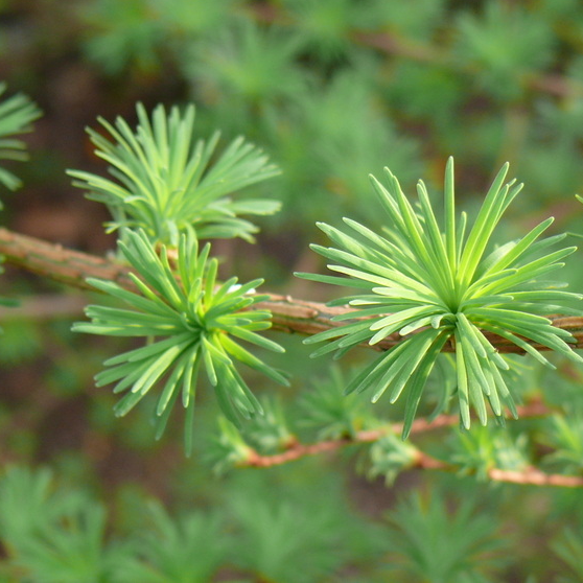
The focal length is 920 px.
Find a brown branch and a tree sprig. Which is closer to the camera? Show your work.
Brown branch: pixel (371, 437), depth ≈ 18.2 cm
Tree sprig: pixel (443, 295), depth ≈ 13.9 cm
Comparison: 13.9 < 18.2
Answer: tree sprig
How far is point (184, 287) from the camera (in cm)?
14.3
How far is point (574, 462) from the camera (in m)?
0.190
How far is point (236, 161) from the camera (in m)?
0.162
